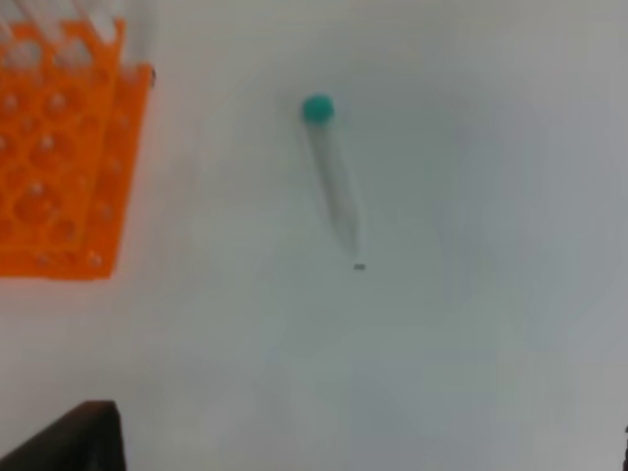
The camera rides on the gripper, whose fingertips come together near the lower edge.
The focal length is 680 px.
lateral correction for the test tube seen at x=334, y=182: left
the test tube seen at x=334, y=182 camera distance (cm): 46.4
